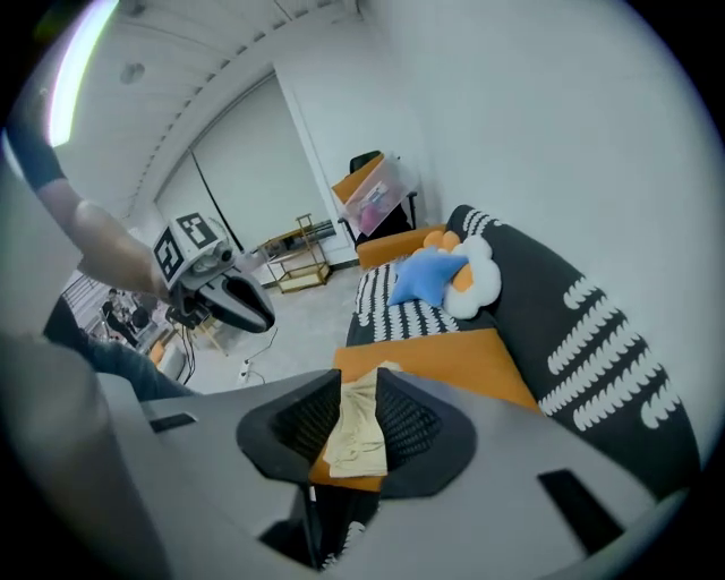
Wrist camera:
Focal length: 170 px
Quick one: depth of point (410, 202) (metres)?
1.319 metres
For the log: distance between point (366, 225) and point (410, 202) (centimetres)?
42.5 centimetres
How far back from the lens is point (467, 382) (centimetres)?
32.9 centimetres
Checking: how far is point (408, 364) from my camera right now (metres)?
0.418 metres
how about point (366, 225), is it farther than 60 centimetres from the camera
yes
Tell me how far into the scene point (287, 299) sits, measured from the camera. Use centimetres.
207.5 centimetres
